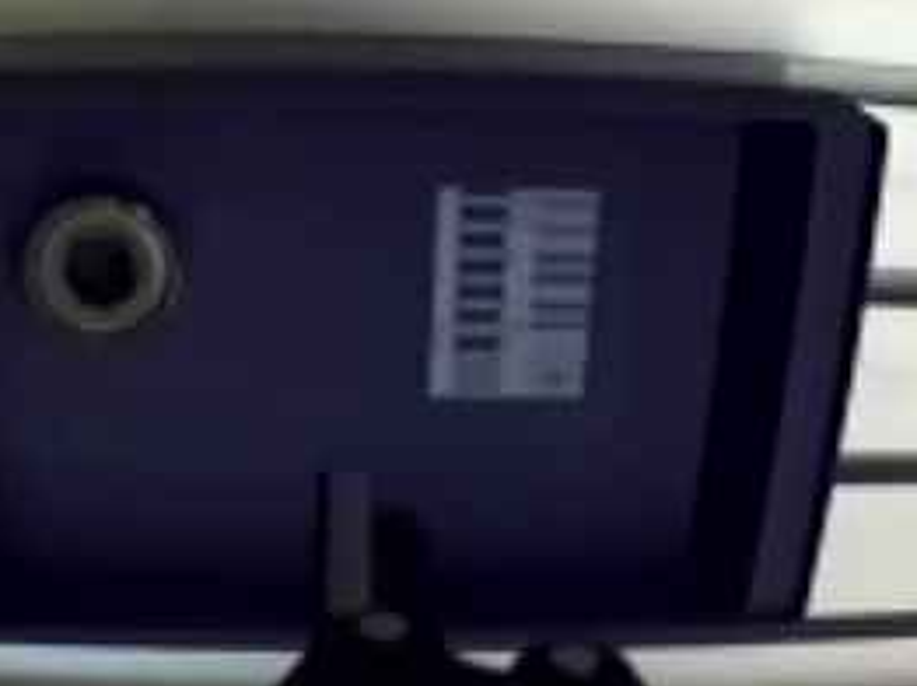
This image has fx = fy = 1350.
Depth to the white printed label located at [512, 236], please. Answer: around 11.6 in
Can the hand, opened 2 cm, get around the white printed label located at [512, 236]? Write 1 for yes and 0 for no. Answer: 0
